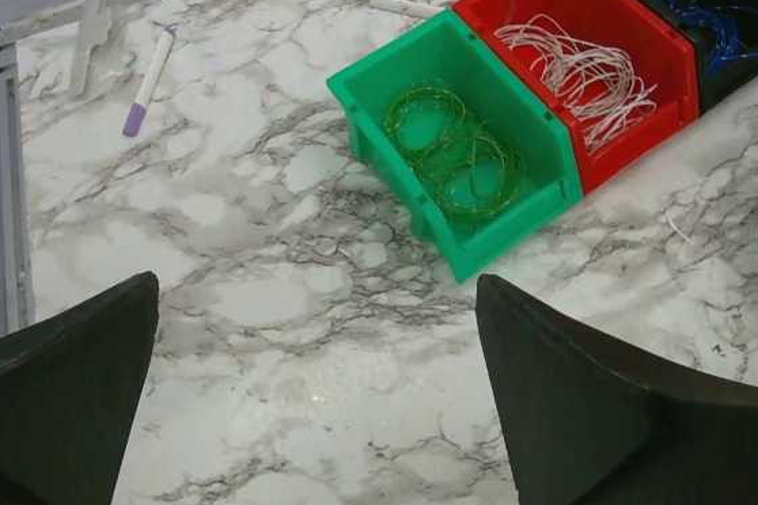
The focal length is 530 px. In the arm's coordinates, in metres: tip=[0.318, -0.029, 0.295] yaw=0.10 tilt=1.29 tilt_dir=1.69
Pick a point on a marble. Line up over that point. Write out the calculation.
Marble: pixel (315, 406)
Where the gripper would land: (363, 391)
Offset right in the picture ≈ -0.036 m
Offset up in the picture ≈ -0.011 m
Picture right, in the arm's axes = (cos(yaw), sin(yaw)) = (cos(0.10), sin(0.10)) = (0.995, 0.100)
Picture up, in the arm's axes = (-sin(yaw), cos(yaw)) = (-0.100, 0.995)
Move = offset right * picture right + offset up * picture up = -0.036 * (0.995, 0.100) + (-0.011) * (-0.100, 0.995) = (-0.035, -0.015) m
New position = tip + move = (0.318, -0.029) + (-0.035, -0.015) = (0.283, -0.044) m
Length of the move = sqrt((-0.035)^2 + (-0.015)^2) = 0.038 m
Lined up to begin with (within 0.02 m)? 0.038 >= 0.02, so no
